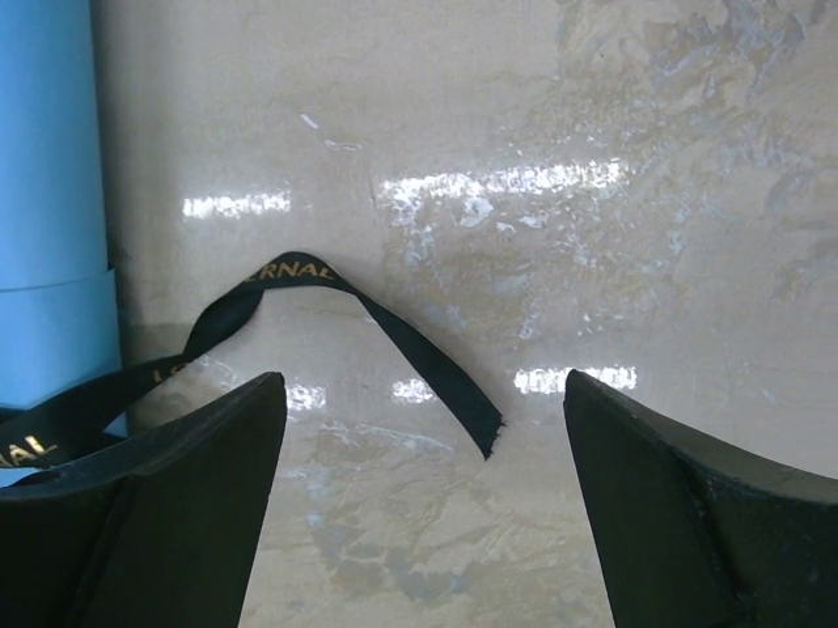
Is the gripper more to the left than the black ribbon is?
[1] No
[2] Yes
1
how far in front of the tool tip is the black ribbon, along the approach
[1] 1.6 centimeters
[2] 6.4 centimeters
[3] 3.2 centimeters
1
